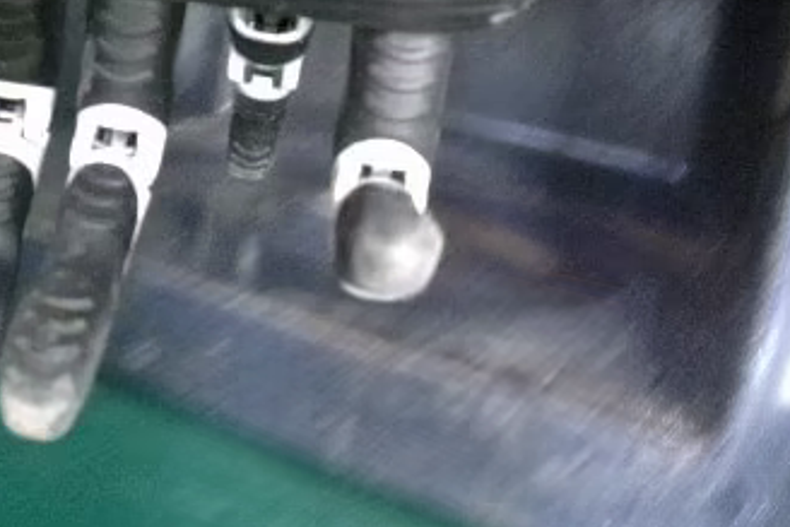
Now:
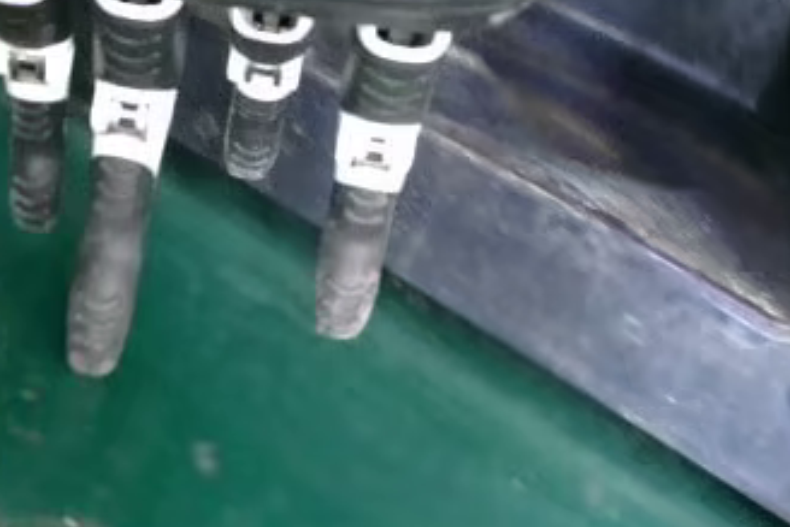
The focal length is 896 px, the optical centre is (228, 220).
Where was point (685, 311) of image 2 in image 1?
[595, 452]
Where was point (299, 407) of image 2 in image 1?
out of view
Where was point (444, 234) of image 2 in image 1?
[367, 416]
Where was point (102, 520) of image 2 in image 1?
out of view
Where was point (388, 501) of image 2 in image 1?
out of view
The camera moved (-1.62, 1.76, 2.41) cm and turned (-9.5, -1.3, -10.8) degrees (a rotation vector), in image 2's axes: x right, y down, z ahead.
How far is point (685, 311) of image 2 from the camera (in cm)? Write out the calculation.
Match in image 1: (595, 452)
Lens distortion: too large to triangulate
Depth by eye ≈ 18.9 cm
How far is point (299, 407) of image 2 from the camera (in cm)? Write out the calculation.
Match in image 1: out of view, so can't triangulate
Depth by eye ≈ 17.7 cm
